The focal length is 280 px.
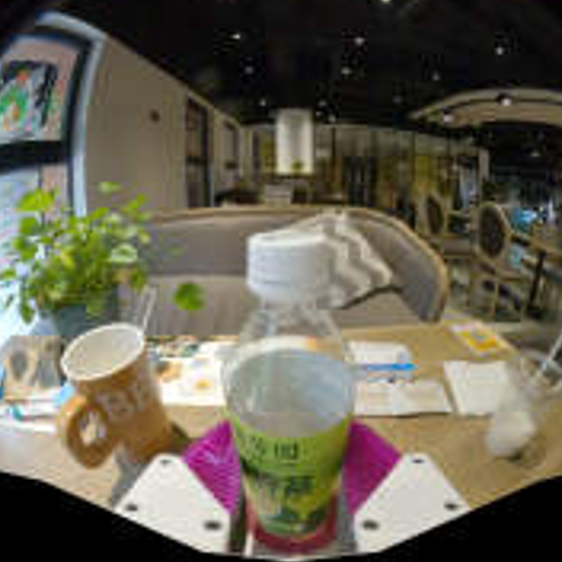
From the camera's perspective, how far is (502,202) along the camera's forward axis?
4.639 metres

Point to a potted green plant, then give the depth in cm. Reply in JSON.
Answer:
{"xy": [68, 263], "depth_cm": 28.4}

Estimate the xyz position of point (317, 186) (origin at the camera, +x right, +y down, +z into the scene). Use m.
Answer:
(0.721, -1.917, 5.391)

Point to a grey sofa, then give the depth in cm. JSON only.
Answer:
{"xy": [209, 250], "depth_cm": 131.5}

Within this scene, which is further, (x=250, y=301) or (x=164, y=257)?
(x=164, y=257)

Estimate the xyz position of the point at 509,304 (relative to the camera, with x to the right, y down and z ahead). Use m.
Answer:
(2.371, 0.179, 2.162)

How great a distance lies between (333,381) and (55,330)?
1.435 feet

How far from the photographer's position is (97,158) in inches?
55.83

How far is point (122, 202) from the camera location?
183.6 centimetres

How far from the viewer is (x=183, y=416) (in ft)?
0.944

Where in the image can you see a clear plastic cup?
[522, 407]

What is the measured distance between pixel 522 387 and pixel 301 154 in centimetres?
498.2

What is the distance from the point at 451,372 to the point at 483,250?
87.07 inches

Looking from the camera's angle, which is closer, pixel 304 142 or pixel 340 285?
pixel 340 285

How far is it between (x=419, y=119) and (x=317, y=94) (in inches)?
92.37

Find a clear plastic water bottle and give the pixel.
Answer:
(292, 368)

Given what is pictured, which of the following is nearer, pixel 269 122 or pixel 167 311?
pixel 167 311

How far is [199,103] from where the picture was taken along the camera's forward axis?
3356 millimetres

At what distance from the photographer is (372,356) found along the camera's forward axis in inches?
14.40

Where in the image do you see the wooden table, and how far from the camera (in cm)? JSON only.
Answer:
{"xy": [445, 432], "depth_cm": 24.5}

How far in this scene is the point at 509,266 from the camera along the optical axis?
1.942 metres

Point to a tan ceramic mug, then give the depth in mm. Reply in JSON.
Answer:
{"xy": [110, 391], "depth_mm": 175}

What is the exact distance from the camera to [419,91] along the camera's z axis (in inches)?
132.99
